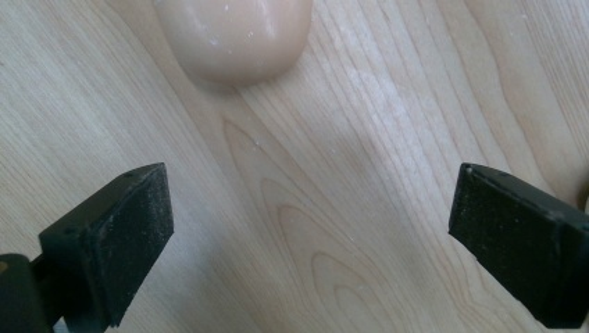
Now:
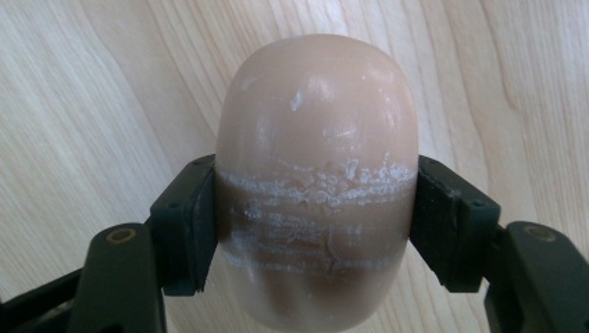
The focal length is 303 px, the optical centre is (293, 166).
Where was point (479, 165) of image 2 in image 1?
[485, 53]
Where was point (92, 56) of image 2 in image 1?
[99, 18]
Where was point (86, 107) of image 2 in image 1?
[102, 68]
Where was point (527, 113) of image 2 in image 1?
out of view
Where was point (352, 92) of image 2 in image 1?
out of view
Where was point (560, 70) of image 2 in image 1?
out of view
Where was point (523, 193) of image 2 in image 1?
[535, 74]
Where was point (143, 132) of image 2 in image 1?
[157, 82]
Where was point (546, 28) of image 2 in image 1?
out of view
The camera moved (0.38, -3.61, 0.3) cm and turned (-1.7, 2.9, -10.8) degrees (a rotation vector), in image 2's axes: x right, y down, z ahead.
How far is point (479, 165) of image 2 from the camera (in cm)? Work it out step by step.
Same point in image 1: (485, 53)
Lens distortion: small
Without the rotation = (485, 53) rotated by (1.7, -2.9, 10.8) degrees = (484, 82)
Parallax in y = 82 - 165 = -83 px
Pixels from centre = 82 - 166 = -84 px
Depth = (focal length * move down - pixels from centre * move ahead) / parallax = (303 * (-3.61) - (-84) * 0.3) / (-83) = (-1093.83 - (-25.2)) / (-83) = -1068.63 / (-83) = 12.9 cm
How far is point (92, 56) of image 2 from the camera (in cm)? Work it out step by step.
Same point in image 1: (99, 18)
Lens distortion: small
Without the rotation = (99, 18) rotated by (1.7, -2.9, 10.8) degrees = (107, -35)
Parallax in y = -35 - 56 = -91 px
Pixels from centre = -35 - 166 = -201 px
Depth = (focal length * move down - pixels from centre * move ahead) / parallax = (303 * (-3.61) - (-201) * 0.3) / (-91) = (-1093.83 - (-60.3)) / (-91) = -1033.53 / (-91) = 11.4 cm
